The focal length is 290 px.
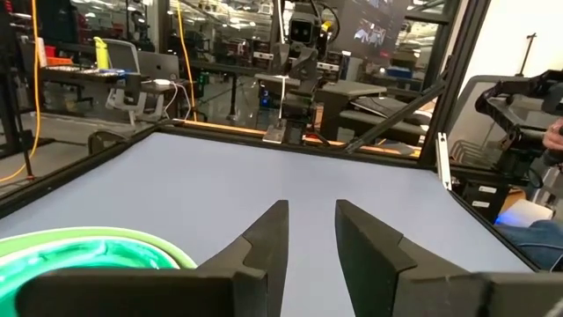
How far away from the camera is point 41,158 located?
277.2 cm

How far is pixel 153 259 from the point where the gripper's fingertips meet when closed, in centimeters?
23.2

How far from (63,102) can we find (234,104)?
209.6 cm

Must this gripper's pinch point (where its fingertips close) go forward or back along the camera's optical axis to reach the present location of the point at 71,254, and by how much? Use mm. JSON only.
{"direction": "forward", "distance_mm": 163}

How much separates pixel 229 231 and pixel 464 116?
1.25m

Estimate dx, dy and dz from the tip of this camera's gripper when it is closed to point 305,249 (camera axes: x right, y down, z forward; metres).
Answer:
(0.019, 0.101, 0.277)

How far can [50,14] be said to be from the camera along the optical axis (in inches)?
122.83

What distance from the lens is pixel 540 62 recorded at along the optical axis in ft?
7.47

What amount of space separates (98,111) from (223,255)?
4282 mm

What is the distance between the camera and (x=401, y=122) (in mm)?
1038

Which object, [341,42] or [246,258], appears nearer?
[246,258]

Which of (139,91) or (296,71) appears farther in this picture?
(139,91)

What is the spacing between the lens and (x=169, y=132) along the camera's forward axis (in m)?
0.78

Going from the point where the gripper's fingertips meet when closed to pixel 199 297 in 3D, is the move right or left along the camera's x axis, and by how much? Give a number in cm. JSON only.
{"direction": "left", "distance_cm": 2.1}

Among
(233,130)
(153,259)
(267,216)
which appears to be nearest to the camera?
(267,216)

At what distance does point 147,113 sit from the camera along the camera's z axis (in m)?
3.02

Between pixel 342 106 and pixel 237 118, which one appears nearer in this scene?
pixel 342 106

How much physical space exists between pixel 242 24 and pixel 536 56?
10.099 feet

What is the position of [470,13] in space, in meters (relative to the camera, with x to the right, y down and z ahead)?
(0.434, -0.345, 0.658)

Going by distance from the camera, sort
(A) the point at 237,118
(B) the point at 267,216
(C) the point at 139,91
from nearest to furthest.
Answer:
(B) the point at 267,216, (C) the point at 139,91, (A) the point at 237,118

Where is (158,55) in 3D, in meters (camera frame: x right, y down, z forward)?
(-1.086, -0.913, 2.452)

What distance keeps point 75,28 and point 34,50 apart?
1.56 metres

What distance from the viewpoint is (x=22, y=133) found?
108.78 inches

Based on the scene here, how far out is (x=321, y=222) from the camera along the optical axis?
0.46m

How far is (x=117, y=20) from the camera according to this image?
3354 millimetres

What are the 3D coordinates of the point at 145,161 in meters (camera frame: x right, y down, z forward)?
(-0.283, 0.000, 0.579)

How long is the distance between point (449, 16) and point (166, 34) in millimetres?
3259
